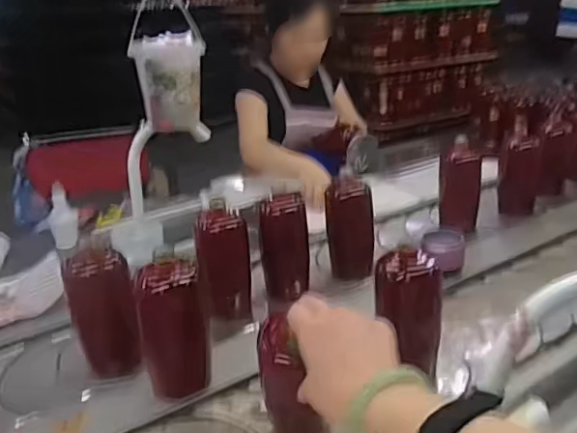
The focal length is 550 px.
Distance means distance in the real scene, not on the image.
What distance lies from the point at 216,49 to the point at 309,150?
133.8cm

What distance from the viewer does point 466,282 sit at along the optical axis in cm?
94.7

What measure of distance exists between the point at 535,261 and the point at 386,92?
1.160 meters

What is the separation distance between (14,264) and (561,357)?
3.249 feet

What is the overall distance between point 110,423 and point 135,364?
106 millimetres

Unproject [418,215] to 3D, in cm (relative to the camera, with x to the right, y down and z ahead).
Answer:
(29.0, -0.3, 121.9)

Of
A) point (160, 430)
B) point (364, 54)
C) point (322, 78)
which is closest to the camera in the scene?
point (160, 430)

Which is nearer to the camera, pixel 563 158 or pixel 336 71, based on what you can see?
pixel 563 158

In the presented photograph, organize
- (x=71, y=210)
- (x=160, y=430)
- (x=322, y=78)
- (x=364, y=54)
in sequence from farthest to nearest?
(x=364, y=54), (x=322, y=78), (x=71, y=210), (x=160, y=430)

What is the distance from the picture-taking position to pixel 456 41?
2.126 metres

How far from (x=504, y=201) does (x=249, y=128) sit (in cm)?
69.7

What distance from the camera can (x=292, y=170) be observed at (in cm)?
137.2

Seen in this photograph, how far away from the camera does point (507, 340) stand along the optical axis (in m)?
0.412

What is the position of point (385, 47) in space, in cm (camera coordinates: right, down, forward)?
(34.5, -60.1, 196.2)

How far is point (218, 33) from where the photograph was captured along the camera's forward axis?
2772 millimetres

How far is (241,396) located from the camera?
2.307ft

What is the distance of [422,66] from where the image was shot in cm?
207.4

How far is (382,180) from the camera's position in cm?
143.4

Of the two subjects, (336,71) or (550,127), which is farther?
(336,71)

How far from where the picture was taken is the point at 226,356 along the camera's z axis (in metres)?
0.894

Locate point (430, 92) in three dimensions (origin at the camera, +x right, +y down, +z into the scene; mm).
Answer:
(556, -486, 2147)

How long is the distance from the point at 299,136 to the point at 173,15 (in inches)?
29.71

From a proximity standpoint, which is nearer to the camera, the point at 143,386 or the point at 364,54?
the point at 143,386
